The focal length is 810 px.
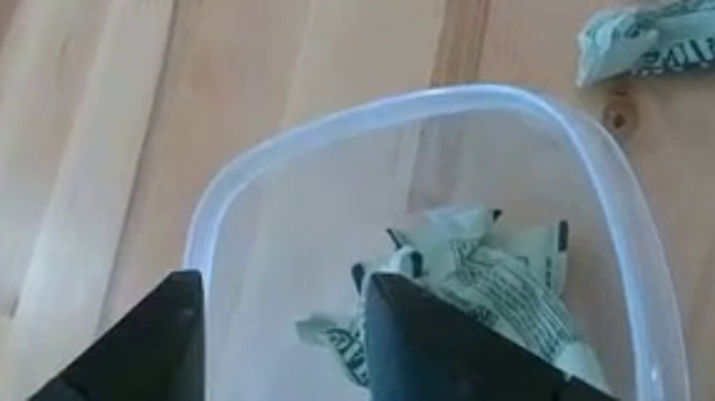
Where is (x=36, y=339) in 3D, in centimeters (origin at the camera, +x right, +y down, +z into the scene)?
(-10.7, 4.7, 25.6)

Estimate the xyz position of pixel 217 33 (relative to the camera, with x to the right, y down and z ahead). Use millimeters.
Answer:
(-46, -55, 260)

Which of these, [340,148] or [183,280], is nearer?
[183,280]

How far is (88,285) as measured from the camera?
253 millimetres

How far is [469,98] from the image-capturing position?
0.156 m

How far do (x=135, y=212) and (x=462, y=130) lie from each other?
0.352 feet

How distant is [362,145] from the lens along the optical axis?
0.225 meters

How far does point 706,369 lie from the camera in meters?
0.176

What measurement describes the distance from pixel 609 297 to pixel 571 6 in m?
0.073

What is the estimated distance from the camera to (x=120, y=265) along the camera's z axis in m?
0.250

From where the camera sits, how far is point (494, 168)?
20.7 cm

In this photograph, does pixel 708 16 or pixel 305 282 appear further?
pixel 305 282

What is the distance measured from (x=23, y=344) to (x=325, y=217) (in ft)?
0.381

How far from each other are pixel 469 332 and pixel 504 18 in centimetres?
14.5

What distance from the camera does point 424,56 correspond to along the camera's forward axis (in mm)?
225

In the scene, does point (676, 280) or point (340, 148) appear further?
point (340, 148)

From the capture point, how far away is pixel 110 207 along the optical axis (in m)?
0.258

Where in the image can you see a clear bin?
(232,210)
